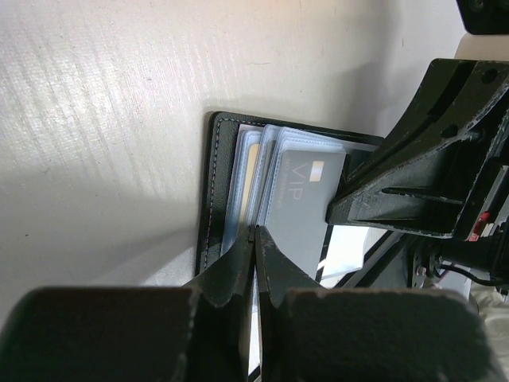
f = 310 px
1. As seen in the frame, should the card holder located at (223, 125) be carried up or down to reach the grey VIP card located at (305, 187)?
down
2. In this photo, is the grey VIP card located at (305, 187) on the left or the right side of the gripper?
right
3. From the camera's view, does the gripper sit left or right of the card holder located at (223, 125)?
right
